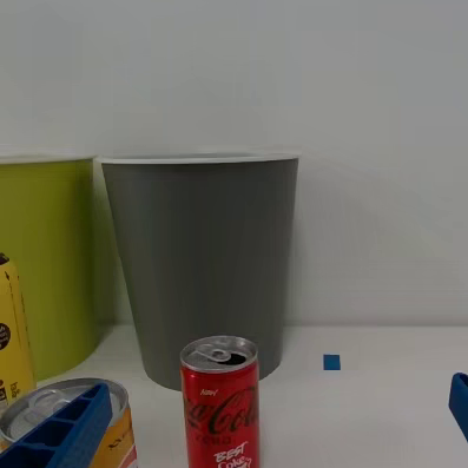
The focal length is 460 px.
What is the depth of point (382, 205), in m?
0.587
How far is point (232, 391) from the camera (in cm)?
30.1
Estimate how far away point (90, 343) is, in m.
0.543
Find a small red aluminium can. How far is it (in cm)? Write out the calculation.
Position in the image: (221, 419)
Endpoints: (185, 418), (259, 417)
Size in pixels = sqrt((259 - 185)**2 + (418 - 417)**2) = 74 px
Real size ~ 5.1 cm
Distance = focal length * real size / size in pixels = 460 * 5.1 / 74 = 31.7 cm
